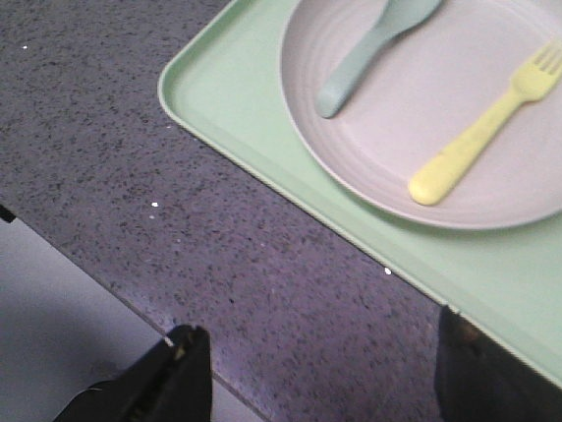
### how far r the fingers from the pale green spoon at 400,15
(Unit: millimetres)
309 mm

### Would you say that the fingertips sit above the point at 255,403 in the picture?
Yes

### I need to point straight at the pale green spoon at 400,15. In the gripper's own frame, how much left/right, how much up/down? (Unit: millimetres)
60 mm right, then 89 mm up

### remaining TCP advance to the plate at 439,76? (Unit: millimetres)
265 mm

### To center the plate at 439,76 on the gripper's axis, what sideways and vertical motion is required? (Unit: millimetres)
87 mm right, then 48 mm up

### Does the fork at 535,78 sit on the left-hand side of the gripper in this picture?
No

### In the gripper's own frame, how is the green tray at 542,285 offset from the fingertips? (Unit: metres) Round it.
0.13 m right, then 0.07 m down, then 0.16 m forward

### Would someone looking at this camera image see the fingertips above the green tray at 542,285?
No

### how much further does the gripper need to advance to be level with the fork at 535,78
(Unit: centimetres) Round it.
26 cm

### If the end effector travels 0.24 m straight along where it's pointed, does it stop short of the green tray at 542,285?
No

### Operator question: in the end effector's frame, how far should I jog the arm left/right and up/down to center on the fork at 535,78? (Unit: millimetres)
153 mm right, then 47 mm up

